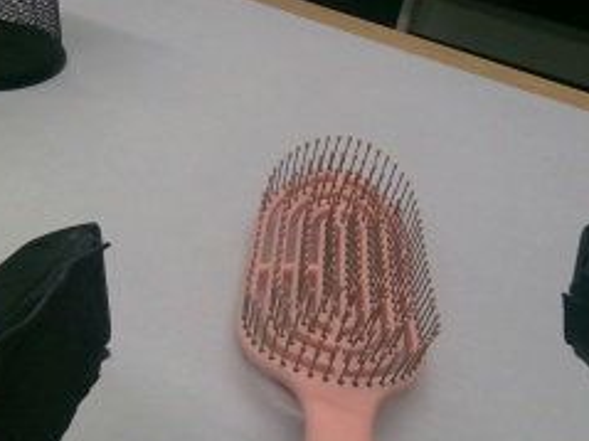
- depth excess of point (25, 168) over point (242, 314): 50 millimeters
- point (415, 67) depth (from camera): 420 millimeters
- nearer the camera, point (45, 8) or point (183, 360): point (183, 360)
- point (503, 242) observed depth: 268 millimeters
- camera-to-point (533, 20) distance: 1579 millimeters
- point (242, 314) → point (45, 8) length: 218 millimeters
